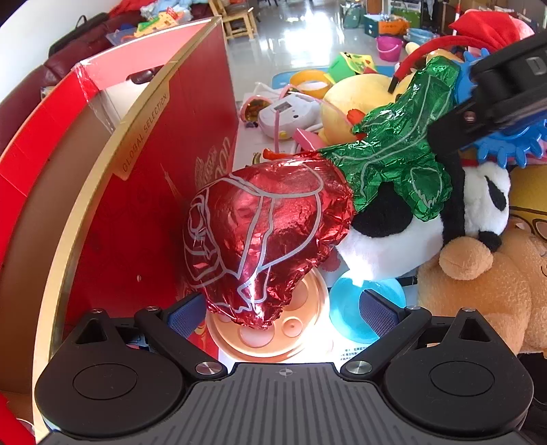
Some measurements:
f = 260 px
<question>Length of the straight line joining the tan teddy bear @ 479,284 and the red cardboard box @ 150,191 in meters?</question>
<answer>0.243</answer>
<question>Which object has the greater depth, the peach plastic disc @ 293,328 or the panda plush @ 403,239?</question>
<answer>peach plastic disc</answer>
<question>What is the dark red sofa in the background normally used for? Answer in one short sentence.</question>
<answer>It is normally used for sitting or resting on.</answer>
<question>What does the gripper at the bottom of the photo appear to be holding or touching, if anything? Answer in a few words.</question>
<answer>Nothing</answer>
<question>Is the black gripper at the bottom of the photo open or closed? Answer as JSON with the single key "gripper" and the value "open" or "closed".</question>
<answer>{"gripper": "open"}</answer>
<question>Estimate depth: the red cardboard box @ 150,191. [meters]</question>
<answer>0.148</answer>
